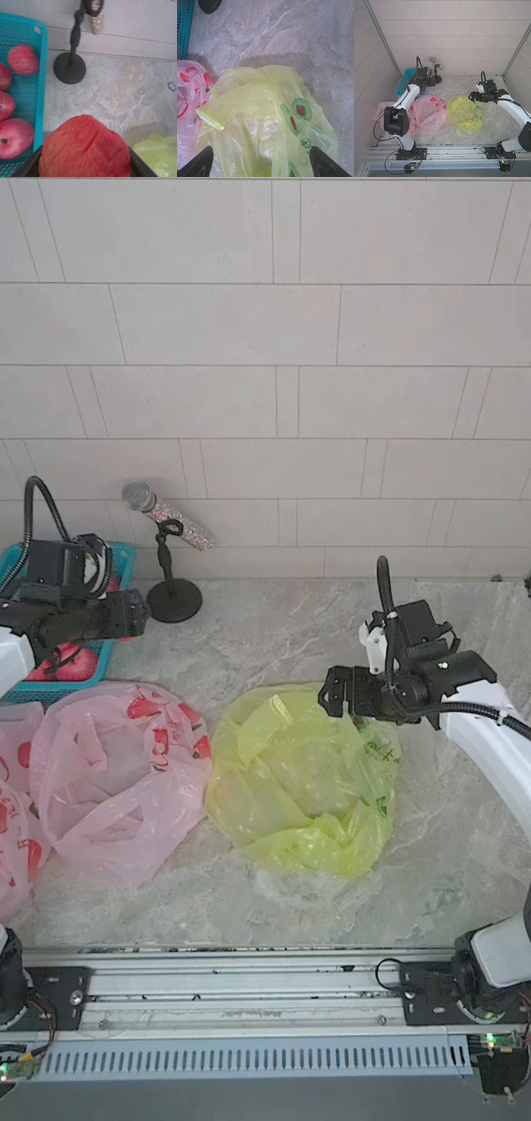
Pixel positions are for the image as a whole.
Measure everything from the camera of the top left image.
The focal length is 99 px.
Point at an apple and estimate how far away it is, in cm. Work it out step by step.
Pixel: (84, 145)
Opposite edges: (43, 145), (127, 145)
Size in the image = 127 − 43 = 84 px
Physical size ≈ 6.0 cm
Depth = focal length × physical size / size in the image = 99 × 6.0 / 84 = 7.1 cm
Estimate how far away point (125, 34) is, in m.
0.351
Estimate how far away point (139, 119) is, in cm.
34.5
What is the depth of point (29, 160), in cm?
6.4
